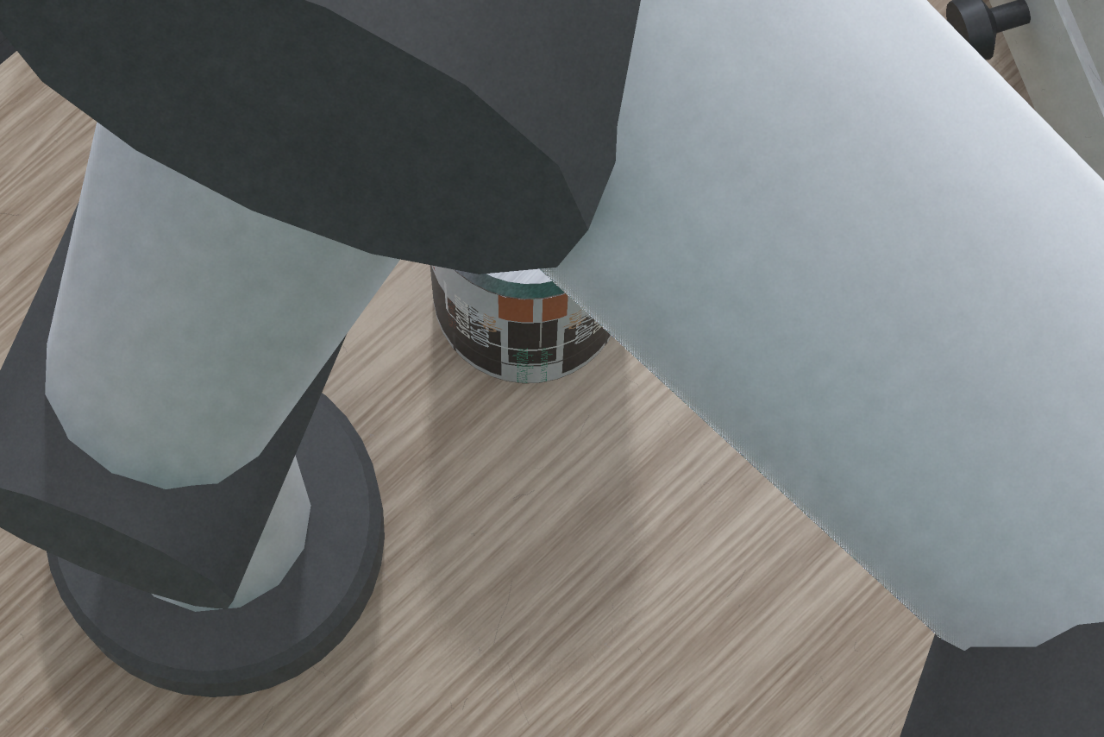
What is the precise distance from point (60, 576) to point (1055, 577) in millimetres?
604

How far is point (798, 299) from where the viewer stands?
384 millimetres

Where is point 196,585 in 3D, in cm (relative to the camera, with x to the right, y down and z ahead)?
(-10.8, 6.6, 79.0)

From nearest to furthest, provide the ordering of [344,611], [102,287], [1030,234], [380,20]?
[380,20] → [1030,234] → [102,287] → [344,611]

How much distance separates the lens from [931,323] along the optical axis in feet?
1.269

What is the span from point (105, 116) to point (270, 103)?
0.145ft

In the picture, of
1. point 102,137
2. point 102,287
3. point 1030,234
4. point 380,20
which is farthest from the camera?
point 102,287

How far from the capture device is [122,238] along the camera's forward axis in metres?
0.549

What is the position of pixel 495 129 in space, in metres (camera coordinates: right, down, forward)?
(-0.008, -0.032, 0.351)

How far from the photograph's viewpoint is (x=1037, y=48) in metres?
1.009

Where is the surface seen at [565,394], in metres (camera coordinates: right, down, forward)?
(0.005, 0.010, 1.006)

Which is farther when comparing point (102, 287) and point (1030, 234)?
point (102, 287)

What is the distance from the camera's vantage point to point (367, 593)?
96.8cm

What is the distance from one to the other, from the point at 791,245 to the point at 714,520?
616 millimetres

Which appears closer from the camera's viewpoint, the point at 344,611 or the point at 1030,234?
the point at 1030,234

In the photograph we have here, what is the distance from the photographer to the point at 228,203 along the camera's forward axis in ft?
1.561

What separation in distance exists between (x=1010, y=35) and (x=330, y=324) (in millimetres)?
527

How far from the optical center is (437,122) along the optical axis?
1.172 feet

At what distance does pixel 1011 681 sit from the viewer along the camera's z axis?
41.3 centimetres

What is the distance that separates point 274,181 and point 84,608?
1.850 feet

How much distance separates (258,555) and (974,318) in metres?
0.539

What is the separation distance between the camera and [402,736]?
966 mm
